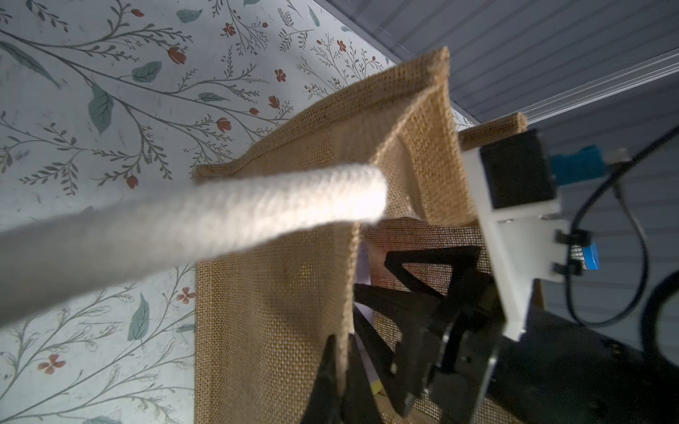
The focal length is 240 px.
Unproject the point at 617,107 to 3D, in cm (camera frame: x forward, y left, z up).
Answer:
(56.1, -66.3, 23.0)

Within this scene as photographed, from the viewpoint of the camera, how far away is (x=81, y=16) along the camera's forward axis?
0.207 meters

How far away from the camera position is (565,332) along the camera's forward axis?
0.121m

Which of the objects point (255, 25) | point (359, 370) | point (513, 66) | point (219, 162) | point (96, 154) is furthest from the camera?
point (513, 66)

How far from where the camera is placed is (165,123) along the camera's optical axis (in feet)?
0.772

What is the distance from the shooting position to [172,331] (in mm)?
219

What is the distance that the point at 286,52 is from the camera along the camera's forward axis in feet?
1.098

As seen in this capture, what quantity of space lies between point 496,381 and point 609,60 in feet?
2.473

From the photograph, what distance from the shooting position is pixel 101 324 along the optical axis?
19.1cm

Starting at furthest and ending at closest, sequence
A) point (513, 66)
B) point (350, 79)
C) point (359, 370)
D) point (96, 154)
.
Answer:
1. point (513, 66)
2. point (350, 79)
3. point (96, 154)
4. point (359, 370)

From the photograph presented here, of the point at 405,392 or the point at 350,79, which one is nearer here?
the point at 405,392

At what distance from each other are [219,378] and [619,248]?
0.836 metres

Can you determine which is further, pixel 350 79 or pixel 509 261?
pixel 350 79

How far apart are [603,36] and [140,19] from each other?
2.521 ft

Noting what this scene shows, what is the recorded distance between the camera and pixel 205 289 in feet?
0.739

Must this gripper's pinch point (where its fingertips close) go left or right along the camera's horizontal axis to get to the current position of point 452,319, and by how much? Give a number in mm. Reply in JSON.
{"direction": "right", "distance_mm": 59}

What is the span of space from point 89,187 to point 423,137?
26.2 centimetres

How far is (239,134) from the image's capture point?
0.279m

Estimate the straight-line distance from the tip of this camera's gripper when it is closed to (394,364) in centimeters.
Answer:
5.8

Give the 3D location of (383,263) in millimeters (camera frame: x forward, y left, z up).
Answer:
(236, -45, -48)

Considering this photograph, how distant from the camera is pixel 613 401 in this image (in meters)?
0.100

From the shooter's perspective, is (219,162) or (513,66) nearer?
(219,162)

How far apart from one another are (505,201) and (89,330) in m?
0.298

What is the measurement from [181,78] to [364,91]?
0.252 meters

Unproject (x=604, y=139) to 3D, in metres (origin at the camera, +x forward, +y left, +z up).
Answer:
(0.575, -0.646, 0.165)

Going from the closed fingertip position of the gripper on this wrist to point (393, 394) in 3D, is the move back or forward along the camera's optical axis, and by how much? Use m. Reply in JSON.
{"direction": "forward", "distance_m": 0.036}

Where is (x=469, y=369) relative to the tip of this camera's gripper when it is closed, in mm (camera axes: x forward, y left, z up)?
(25, -67, -25)
